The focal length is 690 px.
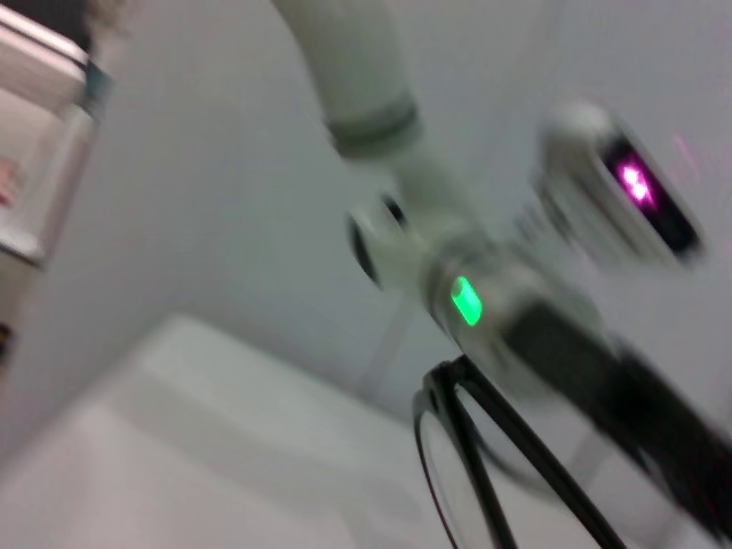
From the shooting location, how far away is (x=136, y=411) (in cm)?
59.0

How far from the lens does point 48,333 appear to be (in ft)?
2.848

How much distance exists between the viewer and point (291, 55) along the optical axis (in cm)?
80.2

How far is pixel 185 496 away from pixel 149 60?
20.25 inches

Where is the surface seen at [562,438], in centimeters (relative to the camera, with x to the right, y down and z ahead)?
(24.3, 21.0, 89.9)

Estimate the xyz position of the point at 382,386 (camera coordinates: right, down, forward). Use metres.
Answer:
(0.011, 0.141, 0.885)

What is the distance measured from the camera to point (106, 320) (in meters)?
0.866

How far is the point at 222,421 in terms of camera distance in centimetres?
64.2

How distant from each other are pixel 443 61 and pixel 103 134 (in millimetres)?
406

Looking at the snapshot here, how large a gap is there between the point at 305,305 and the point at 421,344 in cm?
15.4

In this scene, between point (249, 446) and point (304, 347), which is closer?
point (249, 446)

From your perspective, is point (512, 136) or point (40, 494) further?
point (512, 136)

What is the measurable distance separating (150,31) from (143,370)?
0.395 metres

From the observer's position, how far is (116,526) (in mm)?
459

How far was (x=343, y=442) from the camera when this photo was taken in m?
0.724

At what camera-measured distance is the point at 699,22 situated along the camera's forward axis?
2.621ft
